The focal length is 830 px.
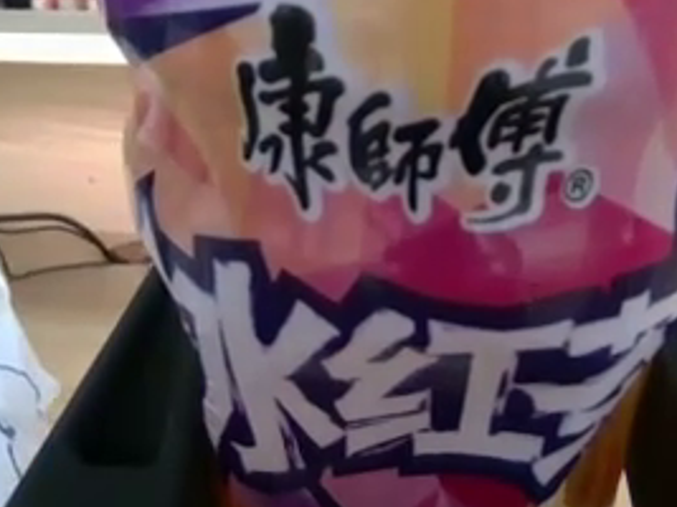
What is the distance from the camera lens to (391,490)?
79 millimetres

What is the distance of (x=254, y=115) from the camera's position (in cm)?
6.2

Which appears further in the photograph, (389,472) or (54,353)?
(54,353)

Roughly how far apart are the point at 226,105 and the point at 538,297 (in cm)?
2.9

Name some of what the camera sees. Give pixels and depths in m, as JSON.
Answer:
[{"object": "bottle", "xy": [447, 221], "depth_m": 0.063}]

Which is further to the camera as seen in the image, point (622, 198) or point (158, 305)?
point (158, 305)

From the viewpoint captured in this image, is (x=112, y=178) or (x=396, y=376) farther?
(x=112, y=178)

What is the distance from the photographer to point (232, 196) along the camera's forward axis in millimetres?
66

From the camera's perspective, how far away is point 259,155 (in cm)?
6.3

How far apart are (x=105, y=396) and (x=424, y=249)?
1.65 inches

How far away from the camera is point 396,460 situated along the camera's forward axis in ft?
0.25

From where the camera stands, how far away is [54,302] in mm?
552

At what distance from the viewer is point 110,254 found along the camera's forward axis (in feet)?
2.04

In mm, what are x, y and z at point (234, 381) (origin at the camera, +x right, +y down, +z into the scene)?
(-10, 12, 77)

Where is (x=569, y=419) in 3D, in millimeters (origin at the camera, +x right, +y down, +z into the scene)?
(22, 16, 77)

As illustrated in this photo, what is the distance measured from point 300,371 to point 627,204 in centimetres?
3.1

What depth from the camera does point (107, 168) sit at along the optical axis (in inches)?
25.32
